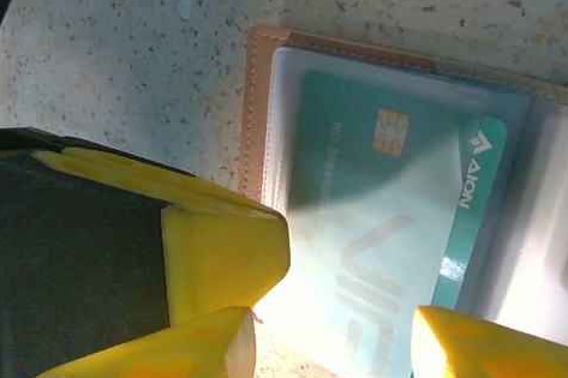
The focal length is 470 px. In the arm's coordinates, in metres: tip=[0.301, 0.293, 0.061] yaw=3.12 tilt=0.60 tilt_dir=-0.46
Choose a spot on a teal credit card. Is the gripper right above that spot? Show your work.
Teal credit card: pixel (381, 175)
Spot straight below the gripper: (404, 262)
Gap right in the picture ≈ -0.007 m
Gap up in the picture ≈ 0.023 m
Picture right, in the arm's axes = (cos(yaw), sin(yaw)) = (cos(3.12), sin(3.12)) = (-1.000, 0.022)
Picture up, in the arm's axes = (-sin(yaw), cos(yaw)) = (-0.022, -1.000)
Move = gap right × picture right + gap up × picture up = -0.007 × (-1.000, 0.022) + 0.023 × (-0.022, -1.000) = (0.006, -0.023) m
New position = tip + move = (0.301, 0.293) + (0.006, -0.023) = (0.307, 0.270) m
Length of the move = √(0.006² + (-0.023)²) = 0.024 m
Lined up (within 0.02 m)? 0.024 ≥ 0.02, so no
